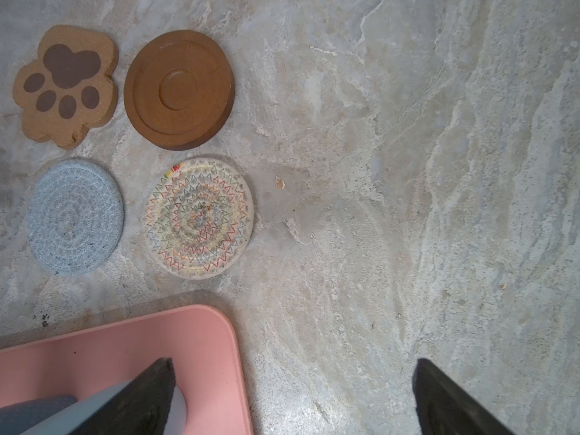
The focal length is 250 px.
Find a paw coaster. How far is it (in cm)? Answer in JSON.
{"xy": [65, 90], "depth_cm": 25.8}
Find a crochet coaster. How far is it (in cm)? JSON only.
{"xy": [199, 219], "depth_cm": 22.9}
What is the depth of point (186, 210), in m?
0.231
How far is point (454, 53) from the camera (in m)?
0.221
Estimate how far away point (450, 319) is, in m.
0.202
